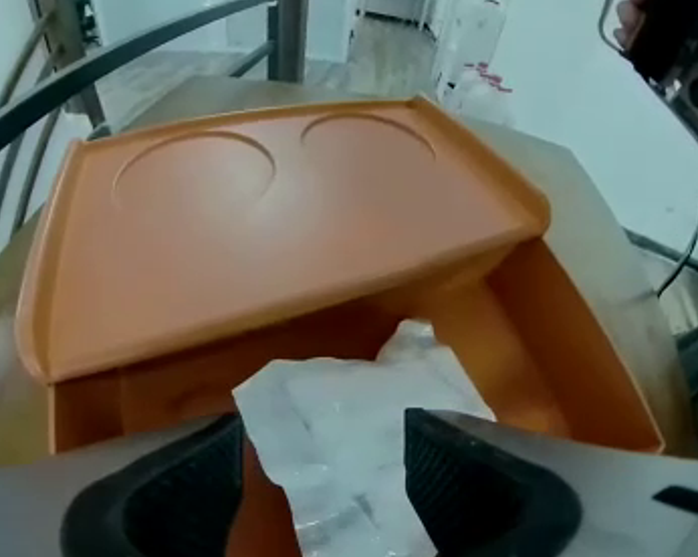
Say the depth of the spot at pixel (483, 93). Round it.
around 1.6 meters

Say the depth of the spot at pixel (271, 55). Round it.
around 1.0 meters

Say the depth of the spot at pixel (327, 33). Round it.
around 2.7 meters

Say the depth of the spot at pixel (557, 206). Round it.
around 0.3 meters

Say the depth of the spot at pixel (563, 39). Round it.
around 1.2 meters

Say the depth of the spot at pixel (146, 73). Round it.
around 2.5 meters

